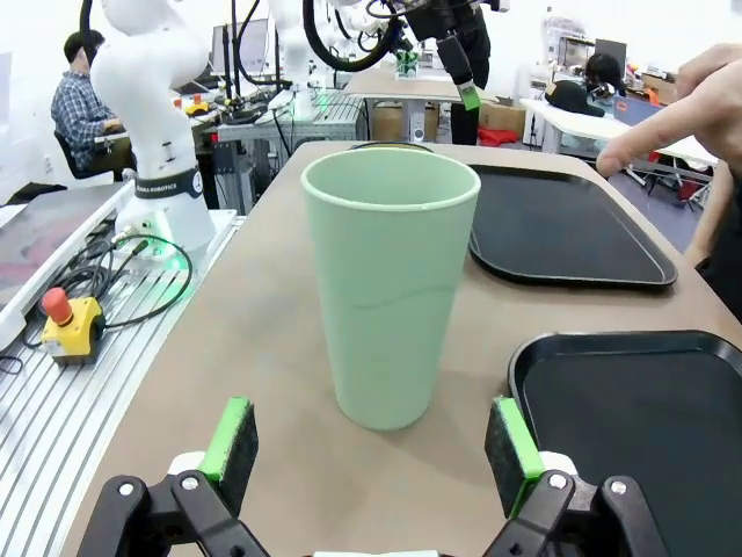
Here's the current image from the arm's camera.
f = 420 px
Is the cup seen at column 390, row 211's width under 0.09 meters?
Yes
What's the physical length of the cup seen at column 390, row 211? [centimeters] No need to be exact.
17
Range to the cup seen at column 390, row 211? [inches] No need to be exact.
7
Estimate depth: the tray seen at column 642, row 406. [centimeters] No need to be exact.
27
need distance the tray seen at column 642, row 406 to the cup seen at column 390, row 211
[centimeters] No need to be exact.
25
